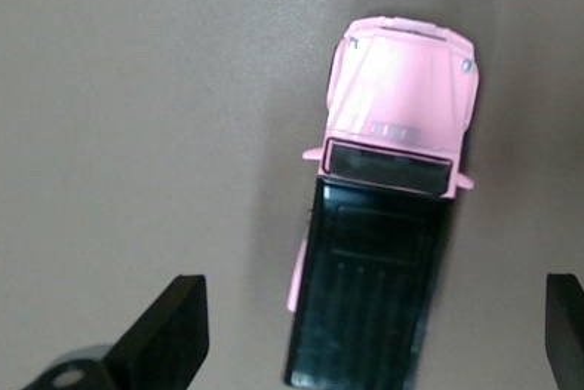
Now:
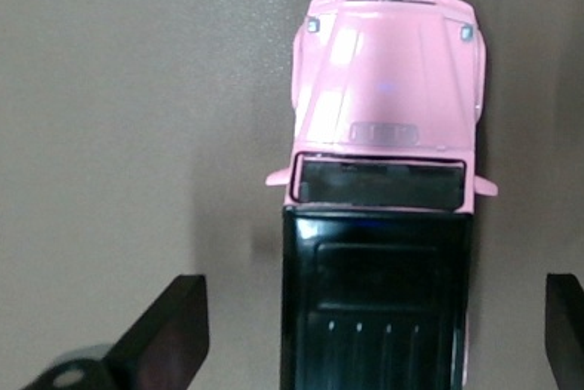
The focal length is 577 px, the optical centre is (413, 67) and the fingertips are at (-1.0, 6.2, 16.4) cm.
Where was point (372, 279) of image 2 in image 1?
[374, 237]
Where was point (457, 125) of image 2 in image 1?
[449, 133]
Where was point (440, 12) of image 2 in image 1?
[449, 47]
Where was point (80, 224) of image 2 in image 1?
[137, 170]
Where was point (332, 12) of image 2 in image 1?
[368, 36]
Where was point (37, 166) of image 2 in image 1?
[109, 120]
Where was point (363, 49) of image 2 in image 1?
[388, 67]
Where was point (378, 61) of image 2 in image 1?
[397, 78]
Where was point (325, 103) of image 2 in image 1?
[353, 103]
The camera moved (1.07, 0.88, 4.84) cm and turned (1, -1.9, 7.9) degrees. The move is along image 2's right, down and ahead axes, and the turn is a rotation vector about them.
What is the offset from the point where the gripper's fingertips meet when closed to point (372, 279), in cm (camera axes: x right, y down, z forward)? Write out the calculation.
Same point in image 1: (374, 237)
Lens distortion: small
Without the rotation = (374, 237) rotated by (-1, 1.9, -7.9) degrees = (417, 250)
Shift in x = 417 − 372 = 45 px
Pixels from centre = 417 − 413 = 4 px
Depth = (focal length × move right − pixels from centre × move ahead) ÷ shift = (577 × 1.07 − 4 × 4.84) ÷ 45 = (617.39 − 19.36) ÷ 45 = 598.03 ÷ 45 = 13.3 cm
Right of the camera = (x − centre x) × depth ÷ focal length = (372 − 413) × 13.3 ÷ 577 = -0.9 cm
Down from the camera = (y − centre y) × depth ÷ focal length = (279 − 67) × 13.3 ÷ 577 = 4.9 cm
From the fingertips = (right, down, depth) − fingertips = (-0.9, 4.9, 13.3) − (-1.0, 6.2, 16.4) = (0.1, -1.3, -3.1) cm
Would the fingertips close on that exact spot? maybe
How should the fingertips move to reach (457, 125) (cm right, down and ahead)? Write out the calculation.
Same point in image 1: (449, 133)
Lens distortion: small
Without the rotation = (449, 133) rotated by (-1, 1.9, -7.9) degrees = (478, 136)
Shift in x = 478 − 457 = 21 px
Pixels from centre = 478 − 413 = 65 px
Depth = (focal length × move right − pixels from centre × move ahead) ÷ shift = (577 × 1.07 − 65 × 4.84) ÷ 21 = (617.39 − 314.6) ÷ 21 = 302.79 ÷ 21 = 14.4 cm
Right of the camera = (x − centre x) × depth ÷ focal length = (457 − 413) × 14.4 ÷ 577 = 1.1 cm
Down from the camera = (y − centre y) × depth ÷ focal length = (125 − 67) × 14.4 ÷ 577 = 1.4 cm
From the fingertips = (right, down, depth) − fingertips = (1.1, 1.4, 14.4) − (-1.0, 6.2, 16.4) = (2.1, -4.8, -2.0) cm
Would the fingertips close on that exact spot? no
